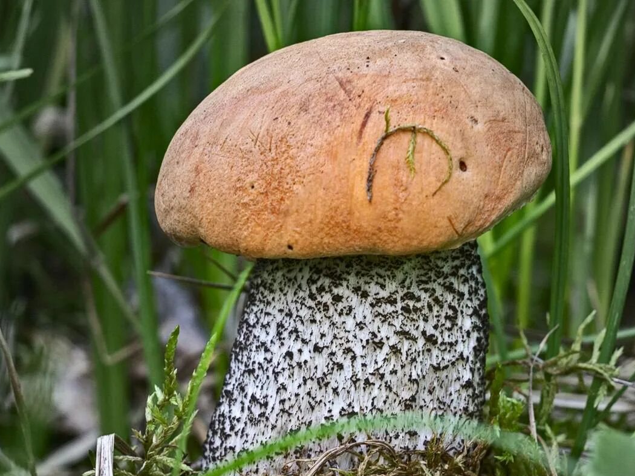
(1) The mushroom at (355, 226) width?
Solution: 83 mm.
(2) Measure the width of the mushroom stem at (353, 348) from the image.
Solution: 54 mm.
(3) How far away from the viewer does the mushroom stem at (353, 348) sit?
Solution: 321 mm.
